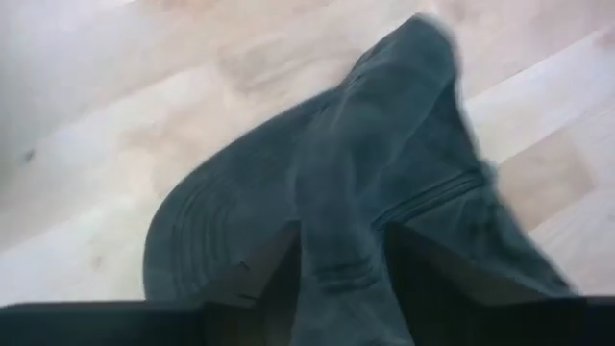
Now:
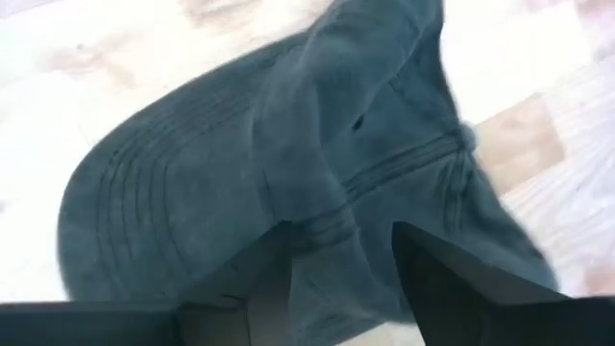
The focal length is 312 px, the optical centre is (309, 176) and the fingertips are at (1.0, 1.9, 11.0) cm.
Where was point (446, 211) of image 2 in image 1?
[472, 243]
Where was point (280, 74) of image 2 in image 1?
[317, 134]
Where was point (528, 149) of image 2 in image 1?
[555, 183]
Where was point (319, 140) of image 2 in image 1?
[352, 194]
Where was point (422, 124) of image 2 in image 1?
[444, 164]
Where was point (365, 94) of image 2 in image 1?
[393, 148]
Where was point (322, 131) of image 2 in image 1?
[355, 185]
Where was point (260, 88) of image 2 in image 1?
[300, 145]
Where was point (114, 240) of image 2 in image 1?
[187, 278]
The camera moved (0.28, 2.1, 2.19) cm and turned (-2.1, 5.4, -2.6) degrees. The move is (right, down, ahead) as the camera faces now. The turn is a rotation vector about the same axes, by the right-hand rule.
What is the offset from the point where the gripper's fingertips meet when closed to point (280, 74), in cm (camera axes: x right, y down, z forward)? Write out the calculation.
Match in image 1: (317, 134)
Lens distortion: small
Without the rotation = (317, 134) rotated by (2.1, -5.4, 2.6) degrees = (290, 122)
Parallax in y = 122 - 74 = 48 px
Pixels from centre = 122 - 176 = -54 px
Depth = (focal length * move down - pixels from centre * move ahead) / parallax = (312 * 2.1 - (-54) * 2.19) / 48 = (655.2 - (-118.26)) / 48 = 773.46 / 48 = 16.1 cm
Right of the camera = (x - centre x) * depth / focal length = (280 - 309) * 16.1 / 312 = -1.5 cm
Down from the camera = (y - centre y) * depth / focal length = (74 - 176) * 16.1 / 312 = -5.3 cm
From the fingertips = (right, down, depth) - fingertips = (-1.5, -5.3, 16.1) - (1.0, 1.9, 11.0) = (-2.5, -7.2, 5.1) cm
If I closed now, would that point be between the fingertips? no
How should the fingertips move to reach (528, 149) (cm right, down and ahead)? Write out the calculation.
Match in image 1: (555, 183)
Lens distortion: small
Without the rotation = (555, 183) rotated by (2.1, -5.4, 2.6) degrees = (510, 181)
Parallax in y = 181 - 149 = 32 px
Pixels from centre = 181 - 176 = 5 px
Depth = (focal length * move down - pixels from centre * move ahead) / parallax = (312 * 2.1 - 5 * 2.19) / 32 = (655.2 - 10.95) / 32 = 644.25 / 32 = 20.1 cm
Right of the camera = (x - centre x) * depth / focal length = (528 - 309) * 20.1 / 312 = 14.1 cm
Down from the camera = (y - centre y) * depth / focal length = (149 - 176) * 20.1 / 312 = -1.7 cm
From the fingertips = (right, down, depth) - fingertips = (14.1, -1.7, 20.1) - (1.0, 1.9, 11.0) = (13.1, -3.6, 9.1) cm
If I closed now, would that point be between the fingertips? no
